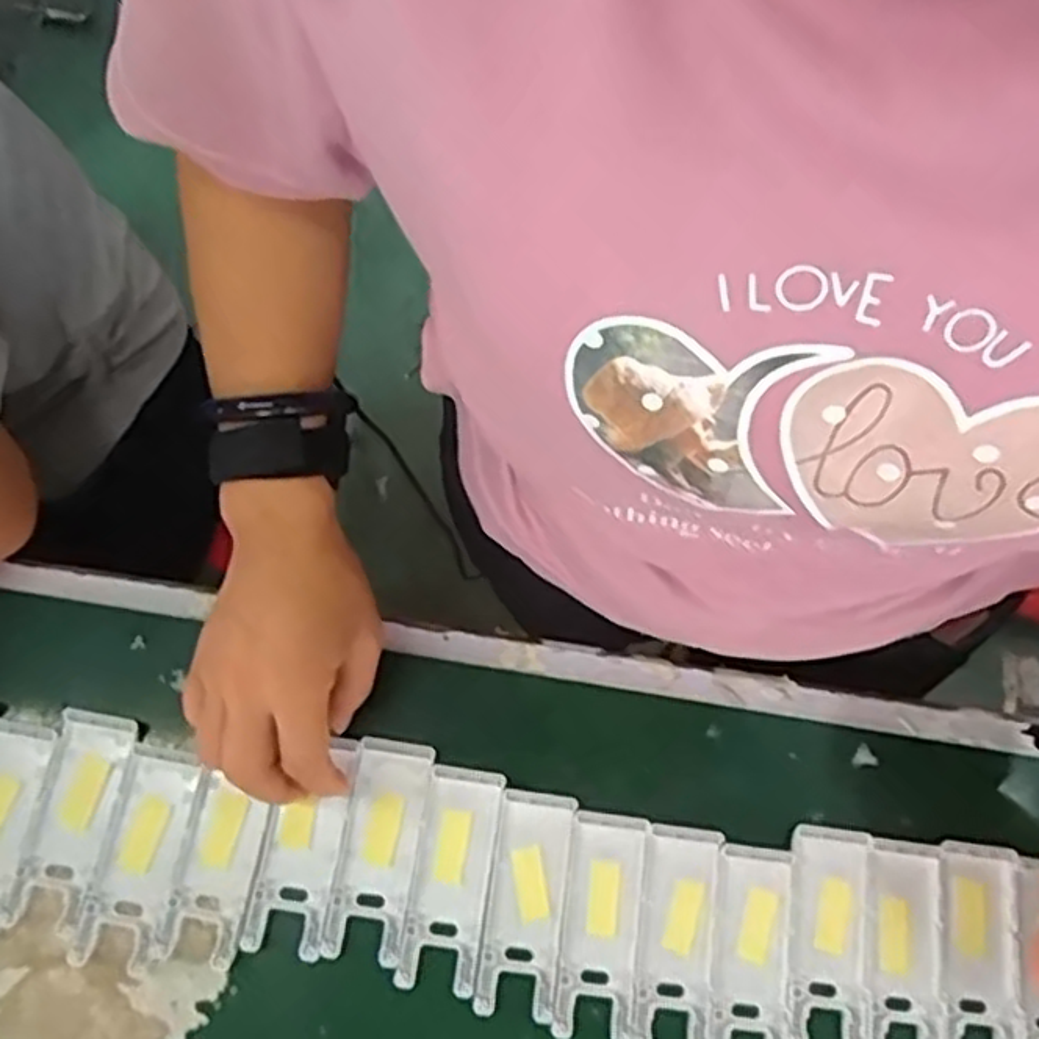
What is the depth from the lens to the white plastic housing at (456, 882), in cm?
46.8
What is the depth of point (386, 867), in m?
0.465
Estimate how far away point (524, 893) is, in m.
0.462
